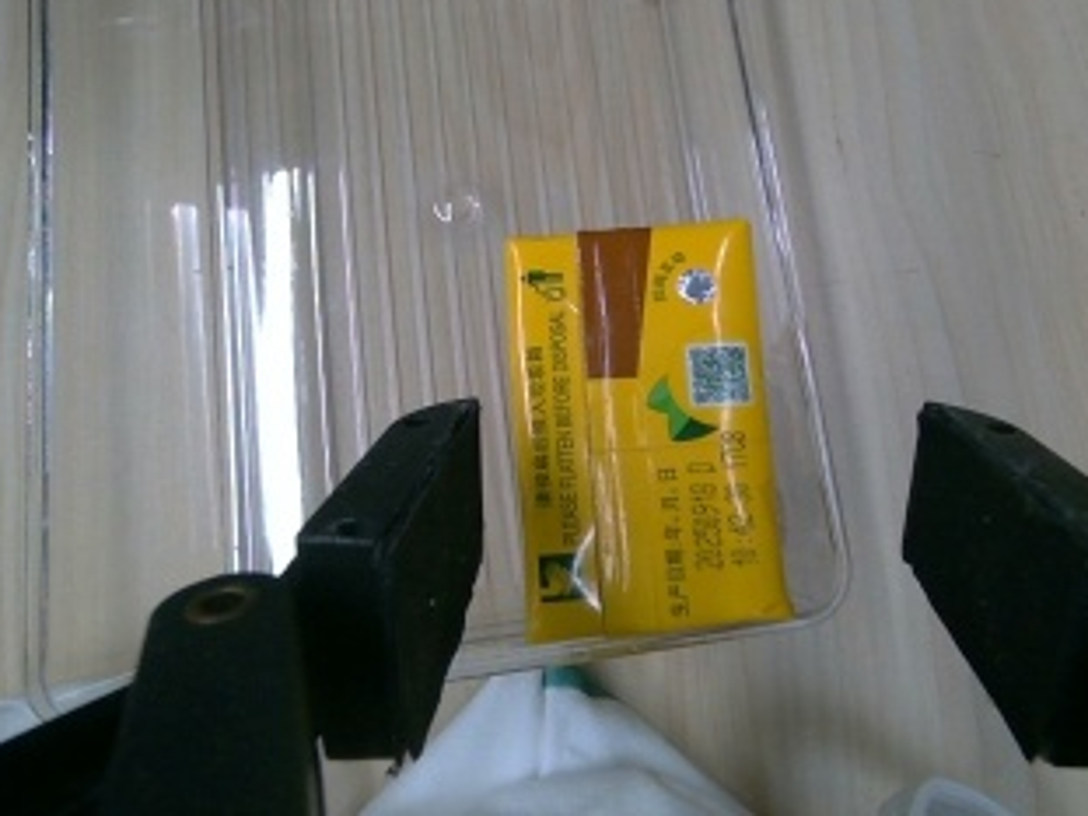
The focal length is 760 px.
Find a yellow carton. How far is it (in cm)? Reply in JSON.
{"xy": [641, 393], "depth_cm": 11.5}
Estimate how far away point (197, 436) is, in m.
0.226
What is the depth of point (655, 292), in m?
0.119
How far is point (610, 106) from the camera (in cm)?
25.1
